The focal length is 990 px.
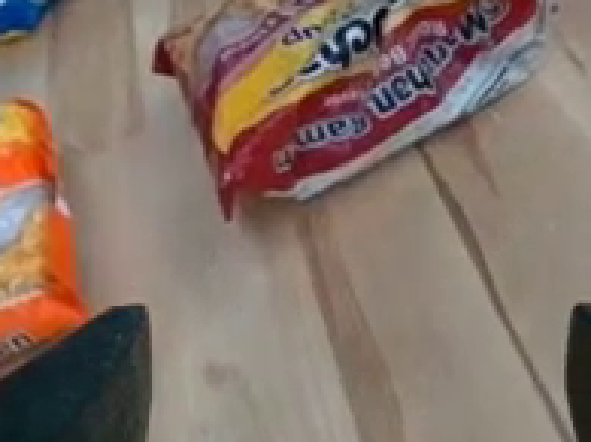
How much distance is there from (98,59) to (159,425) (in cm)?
20.5

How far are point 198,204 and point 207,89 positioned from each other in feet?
0.13

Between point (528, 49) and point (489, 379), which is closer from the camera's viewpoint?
point (489, 379)

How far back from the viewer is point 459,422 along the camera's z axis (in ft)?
0.77

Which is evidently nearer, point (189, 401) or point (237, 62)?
point (189, 401)

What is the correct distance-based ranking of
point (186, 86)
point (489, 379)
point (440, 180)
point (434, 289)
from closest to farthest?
point (489, 379) < point (434, 289) < point (440, 180) < point (186, 86)

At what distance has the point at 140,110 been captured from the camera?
38.3cm

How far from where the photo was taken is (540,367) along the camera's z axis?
23.6cm

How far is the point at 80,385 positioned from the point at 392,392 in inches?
6.77

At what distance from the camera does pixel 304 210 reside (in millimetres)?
306

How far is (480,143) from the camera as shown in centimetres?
29.6

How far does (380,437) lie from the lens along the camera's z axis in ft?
0.79

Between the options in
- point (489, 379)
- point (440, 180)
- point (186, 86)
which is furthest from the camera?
point (186, 86)

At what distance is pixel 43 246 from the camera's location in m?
0.32

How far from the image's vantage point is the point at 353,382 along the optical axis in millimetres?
254

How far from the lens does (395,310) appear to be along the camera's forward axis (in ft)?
0.87

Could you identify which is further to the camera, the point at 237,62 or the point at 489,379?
the point at 237,62

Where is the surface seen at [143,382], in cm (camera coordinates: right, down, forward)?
(-1.5, 1.6, 10.0)

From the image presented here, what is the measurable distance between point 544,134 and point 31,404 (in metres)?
0.23

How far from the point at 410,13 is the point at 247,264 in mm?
90

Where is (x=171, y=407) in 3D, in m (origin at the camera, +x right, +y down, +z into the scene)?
(-0.034, 0.051, 0.271)

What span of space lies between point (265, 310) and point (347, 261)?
0.03 m

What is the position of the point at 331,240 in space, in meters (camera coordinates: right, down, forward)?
(0.011, 0.006, 0.293)
